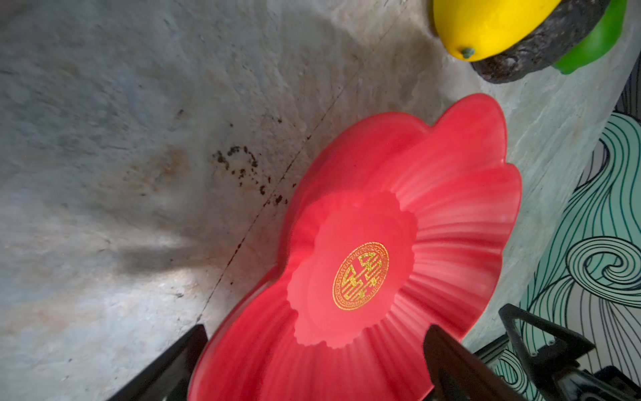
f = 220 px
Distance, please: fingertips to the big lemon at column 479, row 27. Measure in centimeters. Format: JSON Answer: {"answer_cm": 16.3}
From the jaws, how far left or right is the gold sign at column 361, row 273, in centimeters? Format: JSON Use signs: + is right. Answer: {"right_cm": 4.0}
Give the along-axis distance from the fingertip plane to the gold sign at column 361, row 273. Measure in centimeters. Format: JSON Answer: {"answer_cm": 8.1}
